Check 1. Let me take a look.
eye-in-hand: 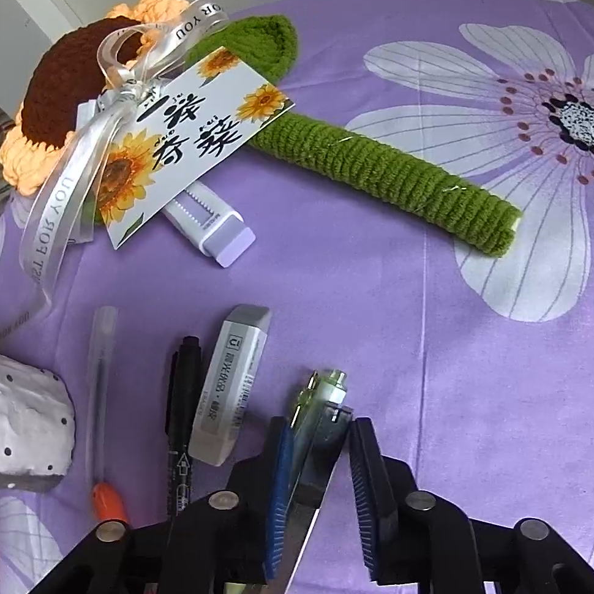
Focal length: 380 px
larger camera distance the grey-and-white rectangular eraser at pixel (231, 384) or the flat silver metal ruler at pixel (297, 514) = The grey-and-white rectangular eraser
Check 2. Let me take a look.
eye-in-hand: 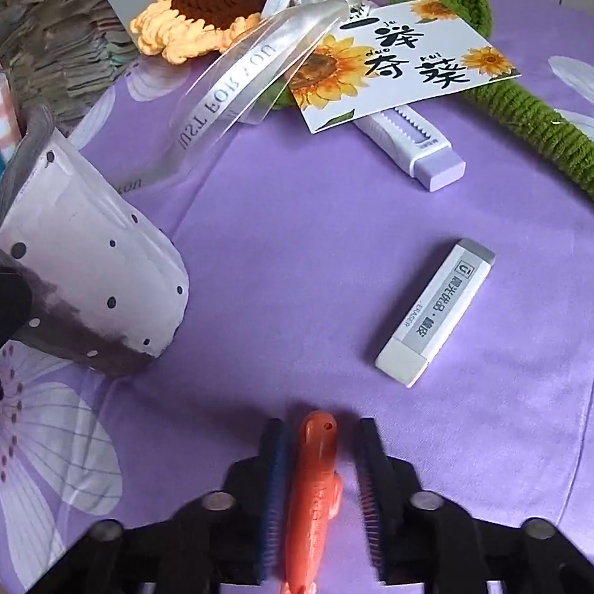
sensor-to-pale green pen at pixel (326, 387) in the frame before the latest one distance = 13 cm
